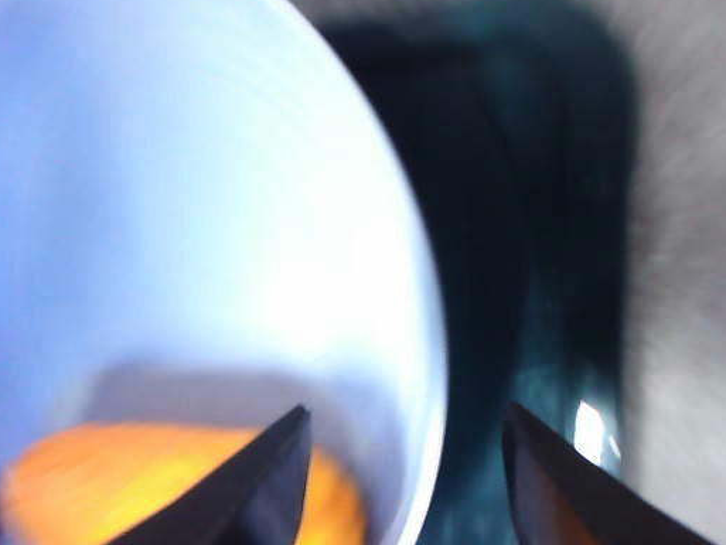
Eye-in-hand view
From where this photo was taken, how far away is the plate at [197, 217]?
approx. 19 cm
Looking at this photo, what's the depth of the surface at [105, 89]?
approx. 19 cm
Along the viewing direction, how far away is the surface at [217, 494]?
approx. 9 cm
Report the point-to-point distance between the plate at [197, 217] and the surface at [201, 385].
approx. 5 cm
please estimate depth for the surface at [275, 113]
approx. 17 cm
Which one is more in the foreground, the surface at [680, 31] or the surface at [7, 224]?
the surface at [680, 31]
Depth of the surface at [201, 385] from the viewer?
approx. 20 cm
